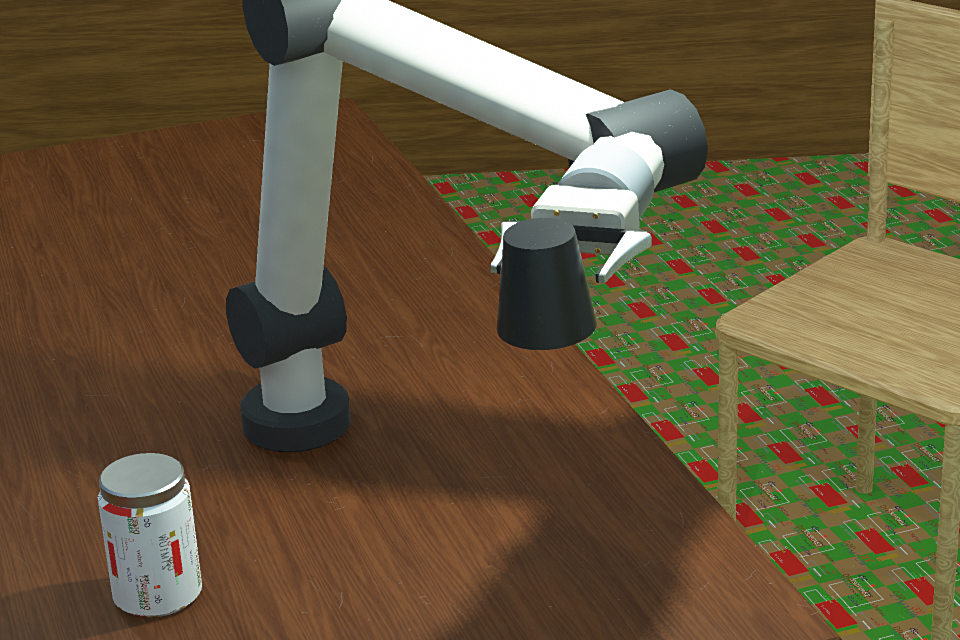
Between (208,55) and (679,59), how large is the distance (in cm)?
107.2

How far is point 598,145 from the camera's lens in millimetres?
1723

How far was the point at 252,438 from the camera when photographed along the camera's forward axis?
81.63 inches

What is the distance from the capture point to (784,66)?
15.047 feet

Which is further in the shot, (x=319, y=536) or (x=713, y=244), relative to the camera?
(x=713, y=244)

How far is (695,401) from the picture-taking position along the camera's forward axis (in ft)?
11.984

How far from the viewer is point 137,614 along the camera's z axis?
1.801 m

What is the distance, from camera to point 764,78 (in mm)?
4598

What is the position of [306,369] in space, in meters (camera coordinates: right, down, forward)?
(-0.178, 0.051, 2.049)

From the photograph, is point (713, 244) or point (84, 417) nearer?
point (84, 417)

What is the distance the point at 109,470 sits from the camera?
70.38 inches

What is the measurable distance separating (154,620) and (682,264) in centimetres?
251.4

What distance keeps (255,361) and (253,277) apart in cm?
43.2

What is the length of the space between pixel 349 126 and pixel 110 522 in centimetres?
123.2

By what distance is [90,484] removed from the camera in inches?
79.65

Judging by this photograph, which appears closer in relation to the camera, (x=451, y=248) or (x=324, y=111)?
(x=324, y=111)

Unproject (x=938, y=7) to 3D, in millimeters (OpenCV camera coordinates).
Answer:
(672, -458, 2935)
